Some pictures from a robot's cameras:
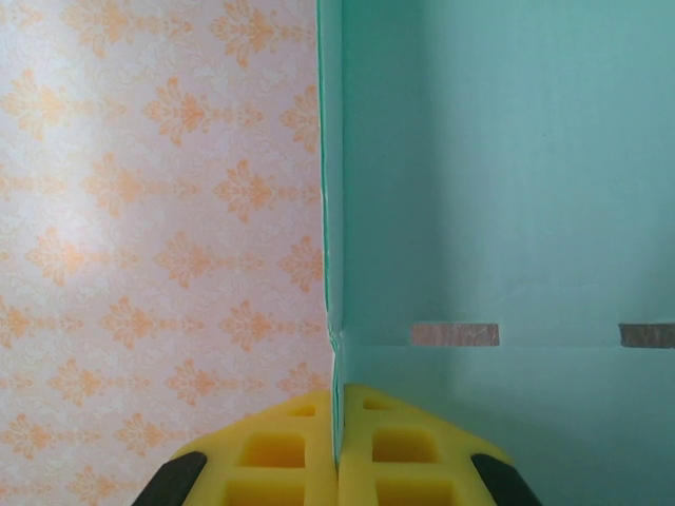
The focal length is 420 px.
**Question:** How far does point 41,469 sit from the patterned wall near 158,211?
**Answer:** The direct distance between the patterned wall near 158,211 and point 41,469 works out to 340 millimetres.

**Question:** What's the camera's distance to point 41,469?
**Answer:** The range from the camera to point 41,469 is 472 millimetres.

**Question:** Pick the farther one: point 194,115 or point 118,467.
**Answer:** Comparing point 194,115 with point 118,467, the object at greater depth is point 118,467.

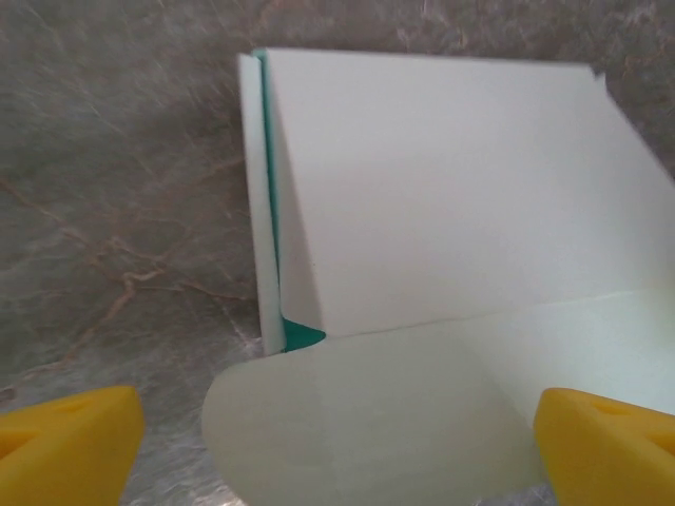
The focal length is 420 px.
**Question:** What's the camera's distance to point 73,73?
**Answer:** The scene depth at point 73,73 is 160 millimetres.

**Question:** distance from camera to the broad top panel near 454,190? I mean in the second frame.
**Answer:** The depth of the broad top panel near 454,190 is 135 millimetres.

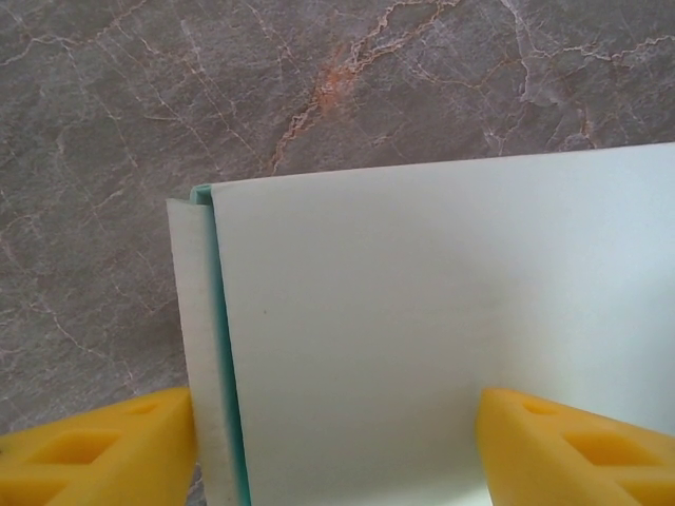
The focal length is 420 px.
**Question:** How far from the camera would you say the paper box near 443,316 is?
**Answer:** From the lens, the paper box near 443,316 is about 89 millimetres away.

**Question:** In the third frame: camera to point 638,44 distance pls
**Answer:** Along the camera's viewing axis, point 638,44 is 137 millimetres out.

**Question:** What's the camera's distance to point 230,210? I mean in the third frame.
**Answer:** From the lens, point 230,210 is about 83 millimetres away.

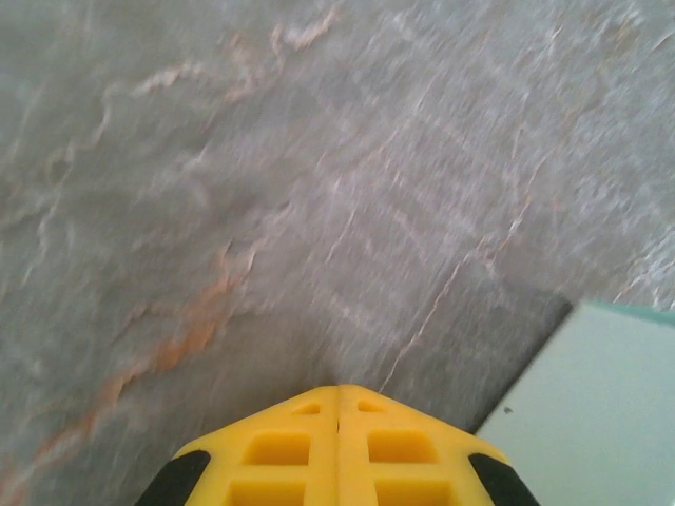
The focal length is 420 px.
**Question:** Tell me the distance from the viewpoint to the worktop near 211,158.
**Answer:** From where the picture was taken, the worktop near 211,158 is about 82 millimetres away.

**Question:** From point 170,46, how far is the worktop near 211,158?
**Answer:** From point 170,46 to the worktop near 211,158 it is 22 millimetres.

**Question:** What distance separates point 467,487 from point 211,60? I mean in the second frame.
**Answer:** Measured in 3D, the distance from point 467,487 to point 211,60 is 178 millimetres.

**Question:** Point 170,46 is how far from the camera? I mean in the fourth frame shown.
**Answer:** Looking through the camera, point 170,46 is about 78 millimetres away.

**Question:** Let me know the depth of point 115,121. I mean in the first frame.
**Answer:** The depth of point 115,121 is 374 millimetres.

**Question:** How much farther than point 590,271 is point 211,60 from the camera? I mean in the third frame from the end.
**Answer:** The range offset of point 211,60 beyond point 590,271 is 46 millimetres.

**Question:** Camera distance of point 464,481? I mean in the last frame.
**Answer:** Point 464,481 lies at roughly 57 millimetres from the camera.

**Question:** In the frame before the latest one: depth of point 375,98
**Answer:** The distance between the lens and point 375,98 is 127 millimetres.

